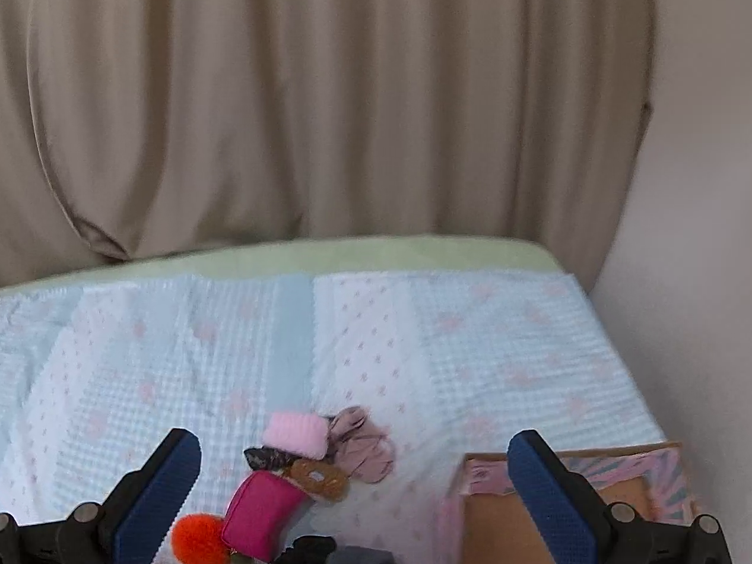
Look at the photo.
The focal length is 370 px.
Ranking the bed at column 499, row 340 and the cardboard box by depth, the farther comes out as the bed.
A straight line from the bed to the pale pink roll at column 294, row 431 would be 31.3cm long.
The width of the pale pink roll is 4.6cm.
